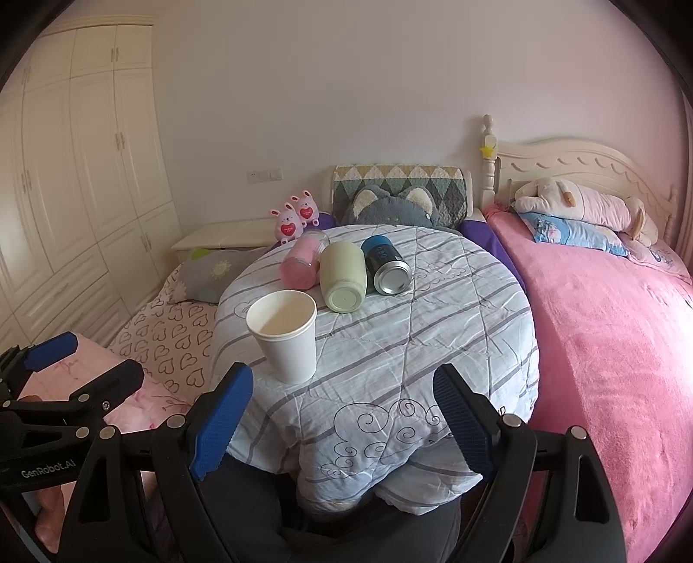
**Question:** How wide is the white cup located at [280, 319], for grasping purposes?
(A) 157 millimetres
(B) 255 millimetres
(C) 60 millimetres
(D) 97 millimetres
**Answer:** C

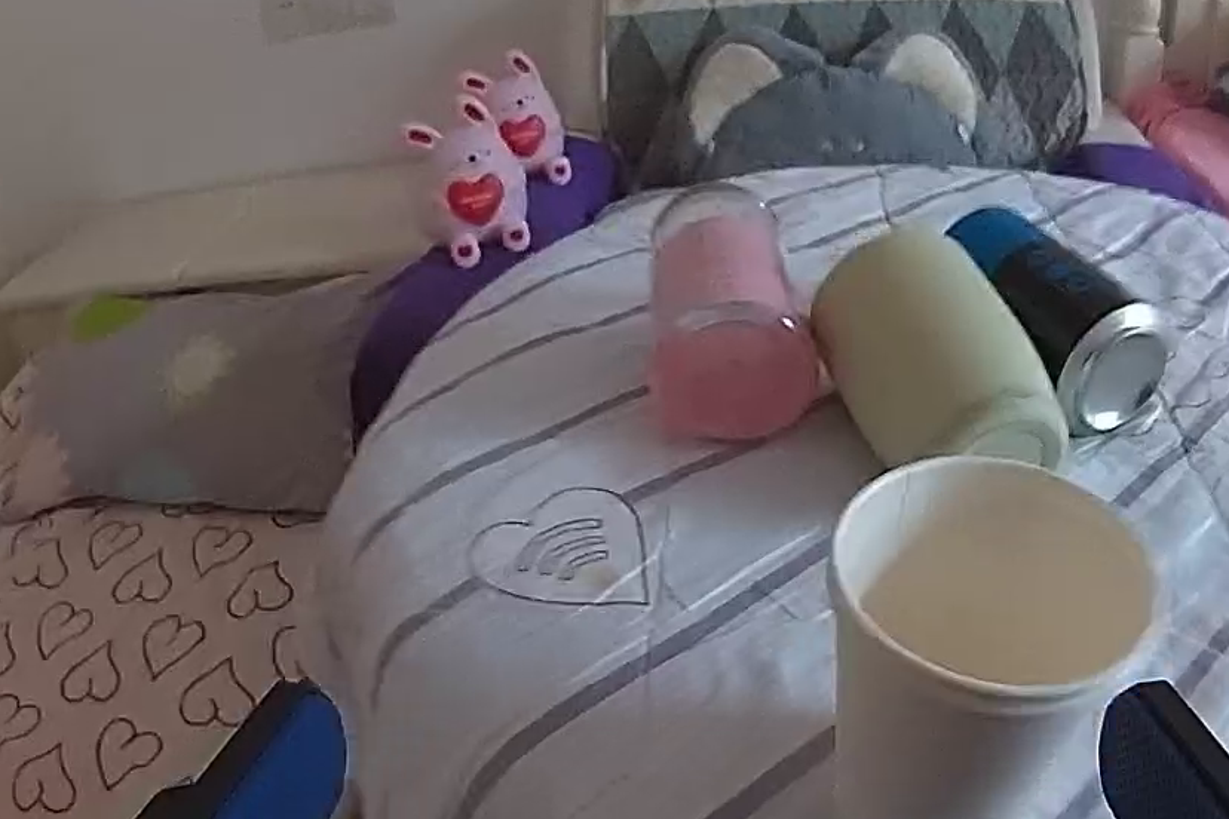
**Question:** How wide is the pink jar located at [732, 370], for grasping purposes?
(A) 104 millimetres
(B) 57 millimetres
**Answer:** B

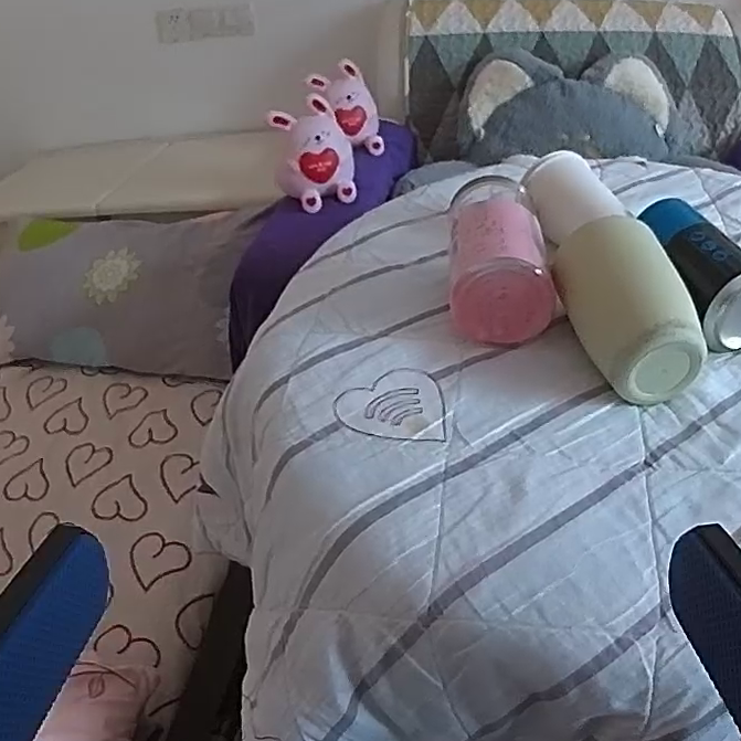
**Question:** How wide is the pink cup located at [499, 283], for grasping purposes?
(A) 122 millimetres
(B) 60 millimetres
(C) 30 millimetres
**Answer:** B

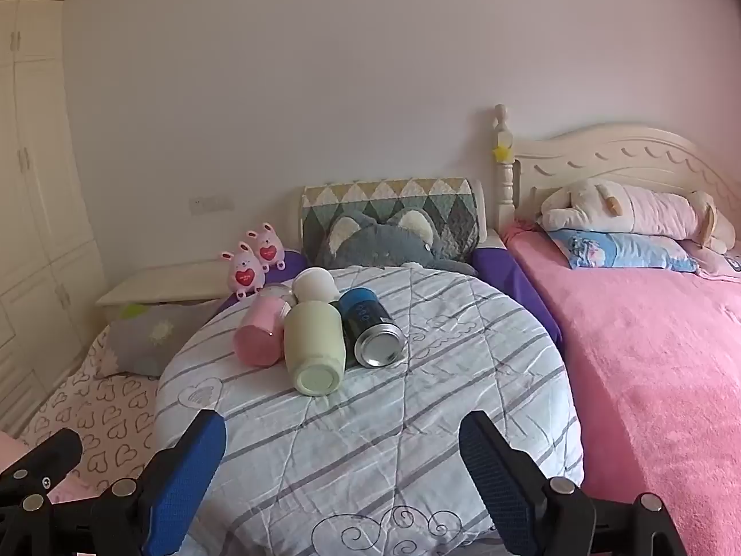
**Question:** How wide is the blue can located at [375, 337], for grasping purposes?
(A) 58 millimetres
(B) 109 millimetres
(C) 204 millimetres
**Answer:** A

